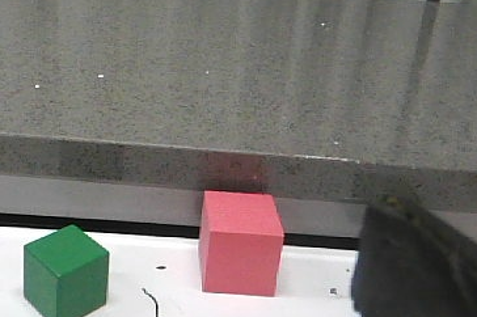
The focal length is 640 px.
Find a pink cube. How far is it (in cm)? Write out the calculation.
Pixel: (240, 245)
Endpoints: (238, 292), (244, 194)
Span in the image = √((244 − 238)² + (292 − 194)²) = 98 px
Real span ≈ 8.0 cm
Distance from the camera = focal length × real span ÷ span in the image = 640 × 8.0 ÷ 98 = 52.2 cm
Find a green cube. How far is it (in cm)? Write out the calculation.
Pixel: (64, 262)
Endpoints: (47, 236), (86, 314)
Span in the image = √((86 − 47)² + (314 − 236)²) = 87 px
Real span ≈ 6.5 cm
Distance from the camera = focal length × real span ÷ span in the image = 640 × 6.5 ÷ 87 = 47.8 cm
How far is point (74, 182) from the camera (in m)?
0.580
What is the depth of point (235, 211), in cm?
53.3
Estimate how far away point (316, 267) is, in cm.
56.9
